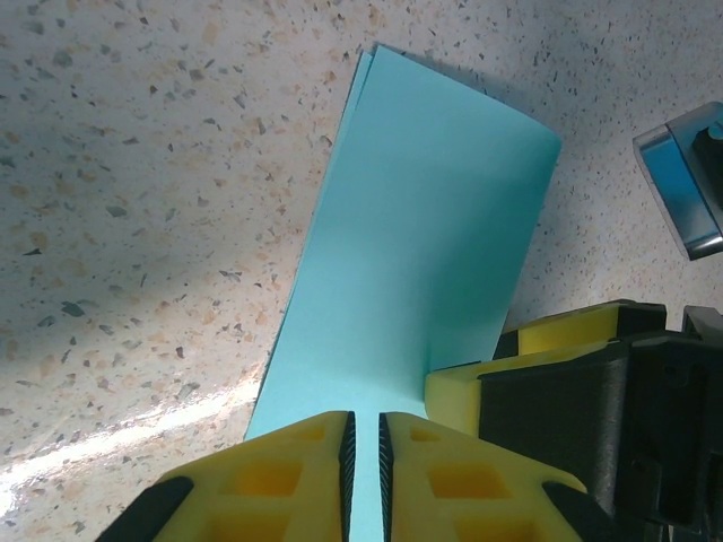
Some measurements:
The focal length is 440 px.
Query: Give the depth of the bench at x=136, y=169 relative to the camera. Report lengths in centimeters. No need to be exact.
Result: 11
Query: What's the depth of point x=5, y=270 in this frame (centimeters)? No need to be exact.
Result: 10
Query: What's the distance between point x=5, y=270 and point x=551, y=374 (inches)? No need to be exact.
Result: 5
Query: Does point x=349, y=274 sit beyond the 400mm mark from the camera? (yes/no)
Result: no
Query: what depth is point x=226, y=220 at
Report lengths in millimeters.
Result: 126
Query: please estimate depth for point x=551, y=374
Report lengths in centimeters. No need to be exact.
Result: 11
